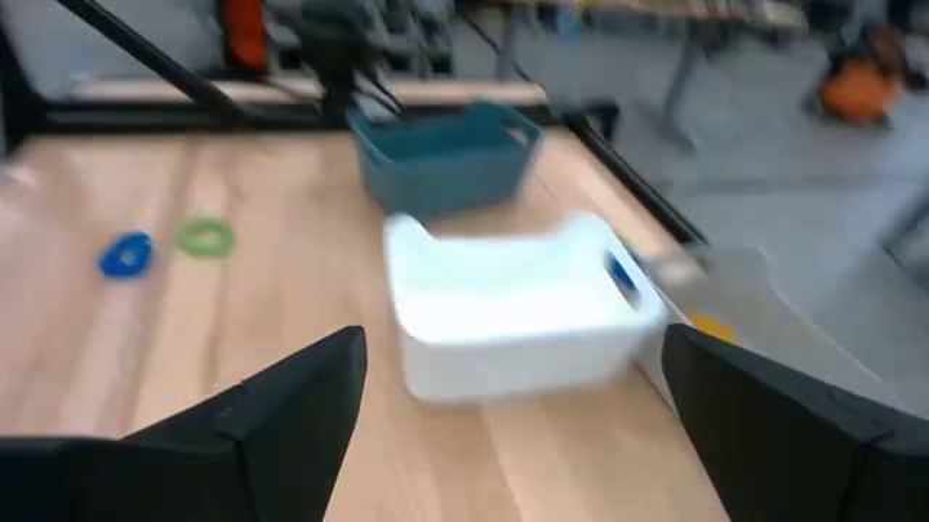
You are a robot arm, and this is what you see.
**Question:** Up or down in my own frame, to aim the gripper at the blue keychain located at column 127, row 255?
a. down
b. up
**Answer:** a

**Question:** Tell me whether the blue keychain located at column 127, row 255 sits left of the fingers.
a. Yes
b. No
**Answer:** a

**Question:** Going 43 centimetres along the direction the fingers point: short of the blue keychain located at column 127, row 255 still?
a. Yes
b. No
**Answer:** b

